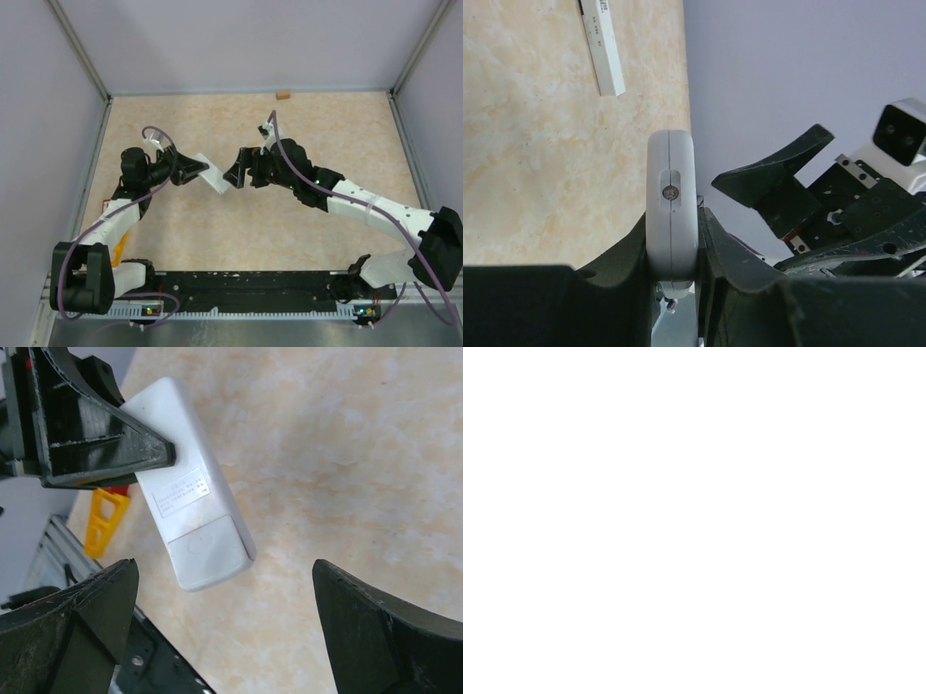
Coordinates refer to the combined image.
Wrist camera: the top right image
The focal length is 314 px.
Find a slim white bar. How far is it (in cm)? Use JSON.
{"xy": [602, 47], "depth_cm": 38.8}
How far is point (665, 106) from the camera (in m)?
0.65
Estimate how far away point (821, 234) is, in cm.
26.7
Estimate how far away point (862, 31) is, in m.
0.71
